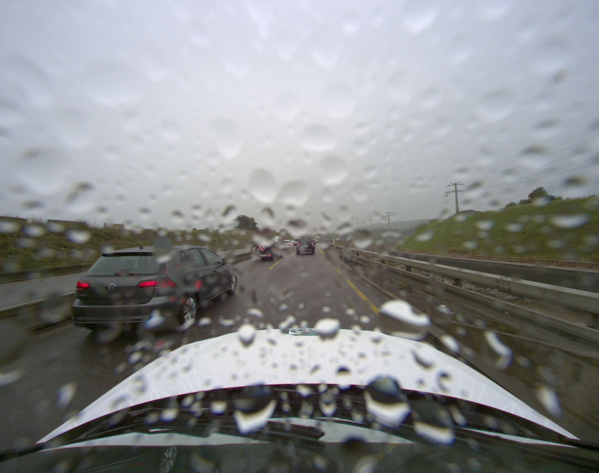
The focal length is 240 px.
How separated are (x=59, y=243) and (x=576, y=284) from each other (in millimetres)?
27062

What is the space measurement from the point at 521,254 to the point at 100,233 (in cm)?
3120

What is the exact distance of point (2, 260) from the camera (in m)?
14.2

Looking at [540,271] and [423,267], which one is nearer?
[540,271]

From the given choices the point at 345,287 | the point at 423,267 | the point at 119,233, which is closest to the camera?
the point at 423,267

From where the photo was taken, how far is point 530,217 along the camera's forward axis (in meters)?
1.93

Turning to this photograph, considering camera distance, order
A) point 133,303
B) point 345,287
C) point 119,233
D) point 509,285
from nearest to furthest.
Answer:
point 509,285 < point 133,303 < point 345,287 < point 119,233

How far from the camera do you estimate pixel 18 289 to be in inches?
330

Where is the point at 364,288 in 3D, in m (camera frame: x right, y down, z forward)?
(1.95, 1.55, 7.23)

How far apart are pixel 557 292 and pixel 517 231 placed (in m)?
0.60

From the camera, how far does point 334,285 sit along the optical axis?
25.8 ft

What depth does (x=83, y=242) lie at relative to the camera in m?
21.3

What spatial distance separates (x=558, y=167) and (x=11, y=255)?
2421cm

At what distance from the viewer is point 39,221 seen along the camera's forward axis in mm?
20316

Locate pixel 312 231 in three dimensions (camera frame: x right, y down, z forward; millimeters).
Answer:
(1154, -507, 22577)

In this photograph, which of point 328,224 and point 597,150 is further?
point 328,224

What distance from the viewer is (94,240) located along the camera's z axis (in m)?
22.6

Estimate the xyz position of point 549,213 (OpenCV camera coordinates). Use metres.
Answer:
(2.02, -0.19, 1.95)

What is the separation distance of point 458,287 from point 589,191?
9.00 ft

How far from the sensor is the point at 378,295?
6271 mm

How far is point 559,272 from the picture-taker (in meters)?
1.92

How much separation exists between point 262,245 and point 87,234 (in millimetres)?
18249

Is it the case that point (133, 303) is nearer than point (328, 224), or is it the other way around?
point (133, 303)
